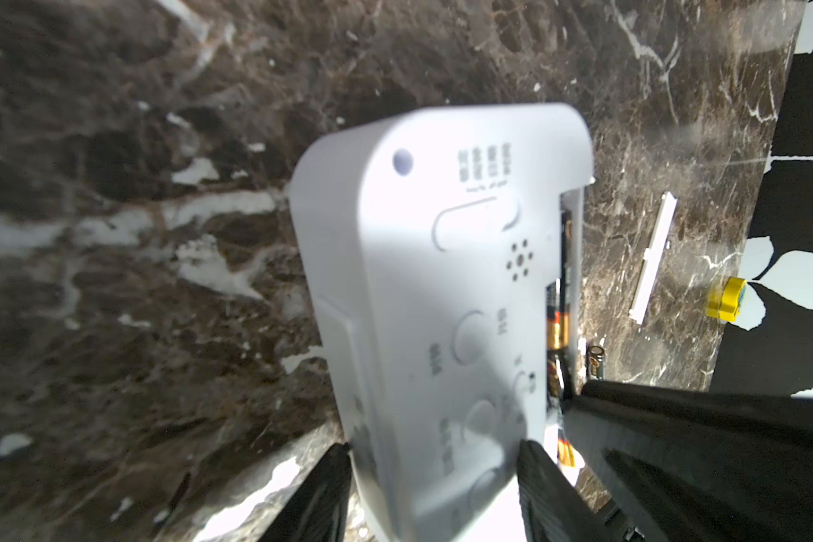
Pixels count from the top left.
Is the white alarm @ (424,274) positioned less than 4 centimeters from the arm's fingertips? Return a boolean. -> False
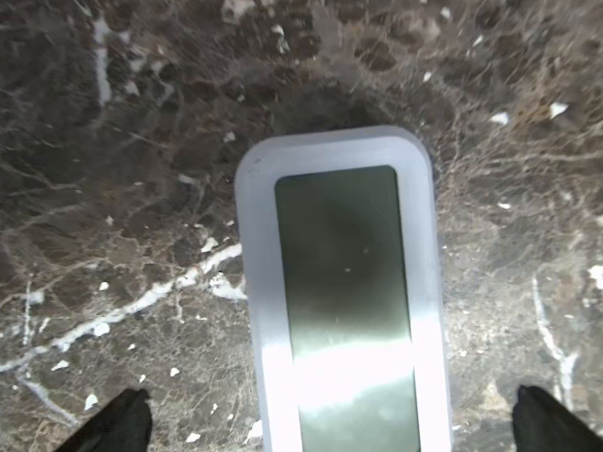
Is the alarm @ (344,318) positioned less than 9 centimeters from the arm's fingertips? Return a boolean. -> True
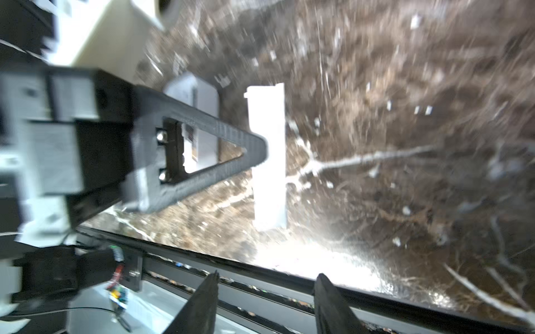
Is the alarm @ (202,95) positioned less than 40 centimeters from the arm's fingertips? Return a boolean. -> True
